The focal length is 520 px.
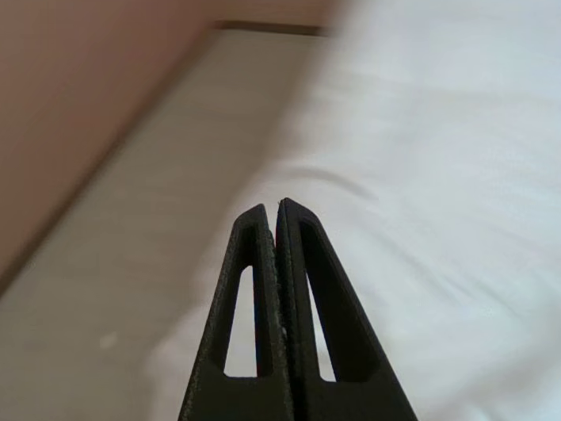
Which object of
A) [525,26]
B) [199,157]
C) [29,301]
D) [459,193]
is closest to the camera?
[459,193]

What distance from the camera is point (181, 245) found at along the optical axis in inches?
52.01

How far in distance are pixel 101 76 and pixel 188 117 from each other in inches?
15.90

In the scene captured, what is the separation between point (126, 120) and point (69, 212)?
16.89 inches

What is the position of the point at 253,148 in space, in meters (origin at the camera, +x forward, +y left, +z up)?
(1.689, 0.092, 0.198)

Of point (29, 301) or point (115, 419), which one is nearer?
point (115, 419)

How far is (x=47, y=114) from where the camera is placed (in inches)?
50.40

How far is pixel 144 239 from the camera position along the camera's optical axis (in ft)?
4.385

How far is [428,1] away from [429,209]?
56.9cm

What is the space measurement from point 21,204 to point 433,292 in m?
1.119

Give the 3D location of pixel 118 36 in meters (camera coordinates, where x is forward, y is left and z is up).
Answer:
(1.581, 0.500, 0.533)

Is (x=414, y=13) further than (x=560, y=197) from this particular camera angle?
Yes

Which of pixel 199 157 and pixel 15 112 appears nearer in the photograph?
pixel 15 112

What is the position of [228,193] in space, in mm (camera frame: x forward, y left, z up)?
(1501, 153, 47)

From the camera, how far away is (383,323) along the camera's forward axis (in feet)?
1.212

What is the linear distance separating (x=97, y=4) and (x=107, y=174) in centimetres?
48.6

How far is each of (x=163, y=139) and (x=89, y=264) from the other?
0.614 m

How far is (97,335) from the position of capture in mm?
1083

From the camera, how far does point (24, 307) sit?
1.141m

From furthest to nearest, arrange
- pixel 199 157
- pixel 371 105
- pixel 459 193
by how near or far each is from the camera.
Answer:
pixel 199 157, pixel 371 105, pixel 459 193

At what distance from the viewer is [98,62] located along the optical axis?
4.897ft

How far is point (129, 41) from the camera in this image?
5.423ft

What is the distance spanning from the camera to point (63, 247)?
1308 mm
